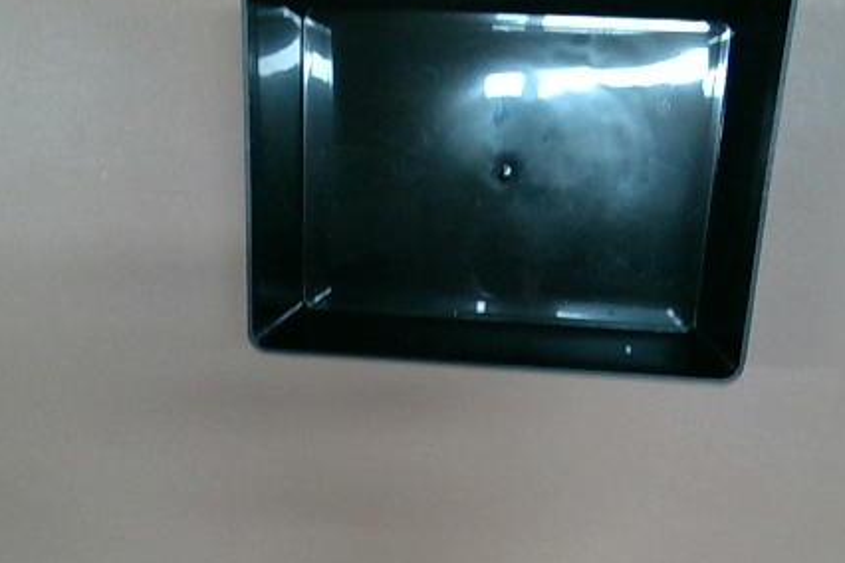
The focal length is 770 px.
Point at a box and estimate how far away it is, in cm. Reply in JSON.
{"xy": [278, 151], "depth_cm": 53.7}
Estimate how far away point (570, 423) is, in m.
0.612
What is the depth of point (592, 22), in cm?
53.7
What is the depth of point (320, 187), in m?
0.586
